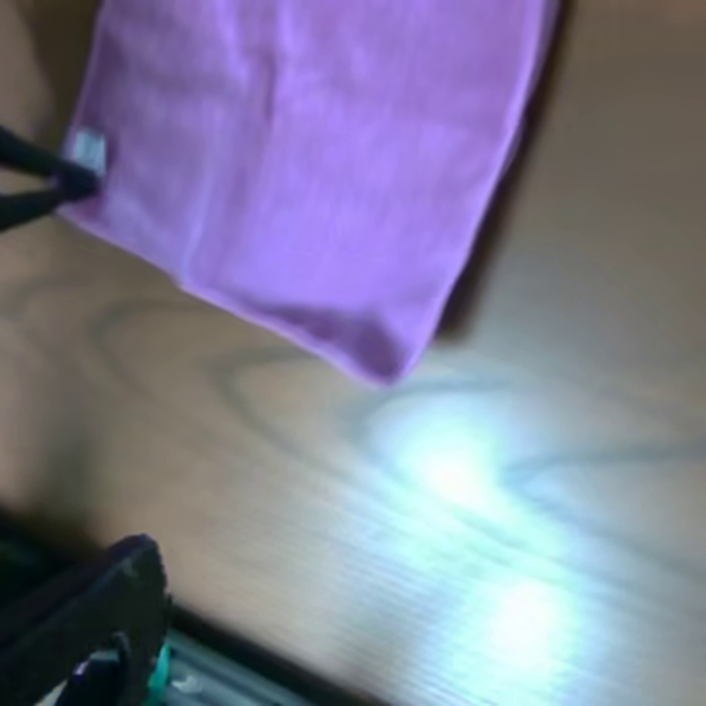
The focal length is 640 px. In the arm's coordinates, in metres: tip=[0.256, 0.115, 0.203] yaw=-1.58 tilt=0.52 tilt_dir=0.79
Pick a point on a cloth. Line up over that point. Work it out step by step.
Cloth: at (306, 120)
Going straight down, the gripper lands at: (629, 395)
Error right in the picture: about -0.171 m
Error up in the picture: about 0.140 m
Picture right, in the arm's axes = (cos(yaw), sin(yaw)) = (cos(-1.58), sin(-1.58)) = (-0.009, -1.000)
Picture up, in the arm's axes = (-sin(yaw), cos(yaw)) = (1.000, -0.009)
Move = error right * picture right + error up * picture up = -0.171 * (-0.009, -1.000) + 0.140 * (1.000, -0.009) = (0.142, 0.170) m
Target = tip + move = (0.256, 0.115) + (0.142, 0.170) = (0.398, 0.285) m
Distance to move = sqrt(0.142^2 + 0.170^2) = 0.222 m
Lined up already (within 0.02 m)? 0.222 >= 0.02, so no
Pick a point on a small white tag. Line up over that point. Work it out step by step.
Small white tag: at (89, 150)
Going straight down, the gripper lands at: (629, 395)
Error right in the picture: about -0.335 m
Error up in the picture: about 0.139 m
Picture right, in the arm's axes = (cos(yaw), sin(yaw)) = (cos(-1.58), sin(-1.58)) = (-0.009, -1.000)
Picture up, in the arm's axes = (-sin(yaw), cos(yaw)) = (1.000, -0.009)
Move = error right * picture right + error up * picture up = -0.335 * (-0.009, -1.000) + 0.139 * (1.000, -0.009) = (0.142, 0.334) m
Target = tip + move = (0.256, 0.115) + (0.142, 0.334) = (0.398, 0.449) m
Distance to move = sqrt(0.142^2 + 0.334^2) = 0.363 m
Lined up already (within 0.02 m)? 0.363 >= 0.02, so no
